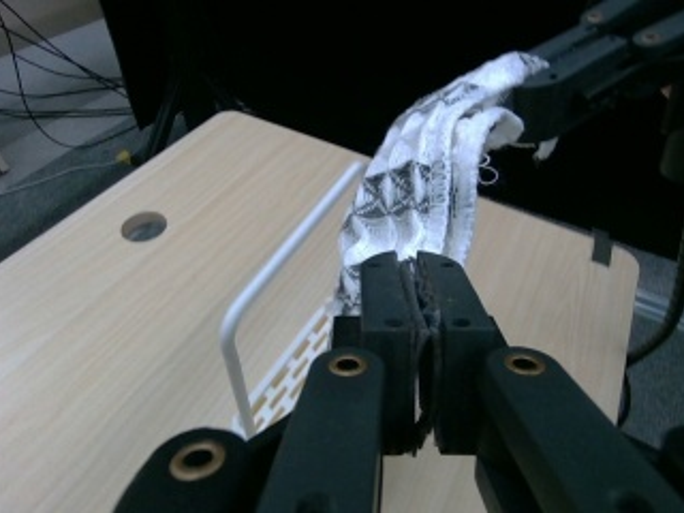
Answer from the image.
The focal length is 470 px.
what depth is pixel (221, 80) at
around 150.6 cm

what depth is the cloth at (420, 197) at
around 11.9 cm

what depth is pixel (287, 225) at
around 53.9 cm

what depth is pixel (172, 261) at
around 49.9 cm

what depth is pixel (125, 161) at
around 162.1 cm

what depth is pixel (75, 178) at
around 156.3 cm

